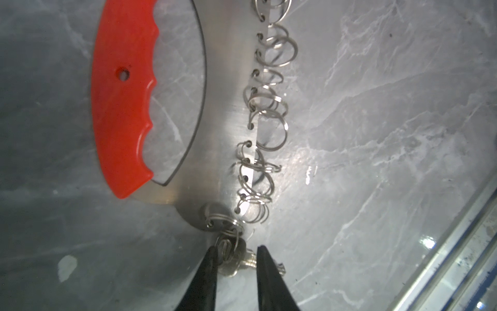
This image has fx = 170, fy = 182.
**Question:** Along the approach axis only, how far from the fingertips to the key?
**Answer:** 0.6 centimetres

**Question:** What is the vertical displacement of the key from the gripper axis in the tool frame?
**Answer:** 1.1 centimetres down

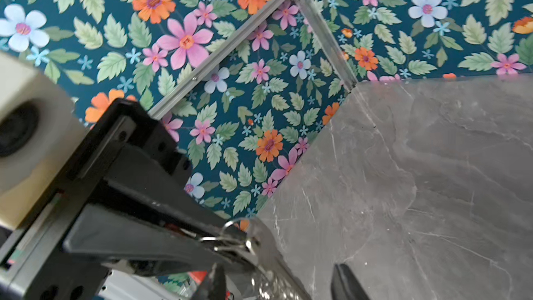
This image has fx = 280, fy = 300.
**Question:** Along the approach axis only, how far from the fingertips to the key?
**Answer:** 3.3 centimetres

